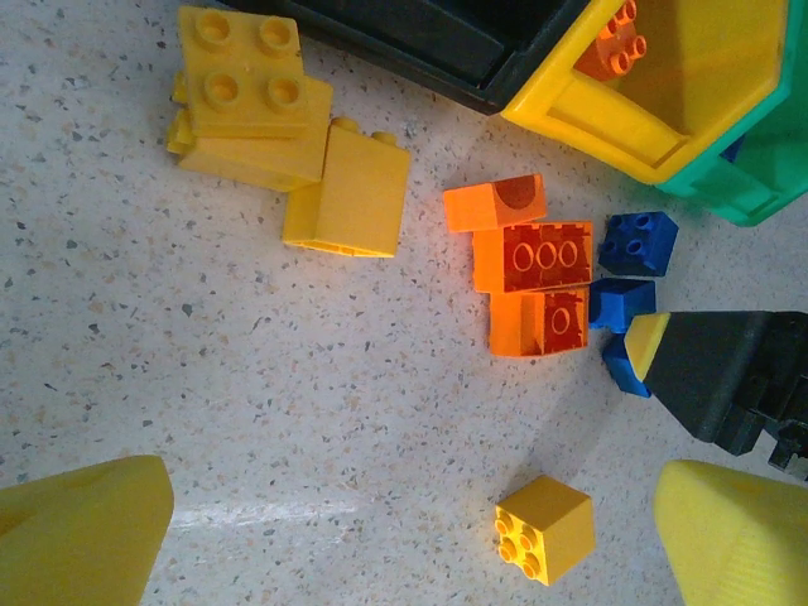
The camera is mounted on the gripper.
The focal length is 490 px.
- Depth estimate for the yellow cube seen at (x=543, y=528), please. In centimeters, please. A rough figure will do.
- roughly 24cm
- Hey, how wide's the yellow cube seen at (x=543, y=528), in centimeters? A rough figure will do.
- roughly 5cm
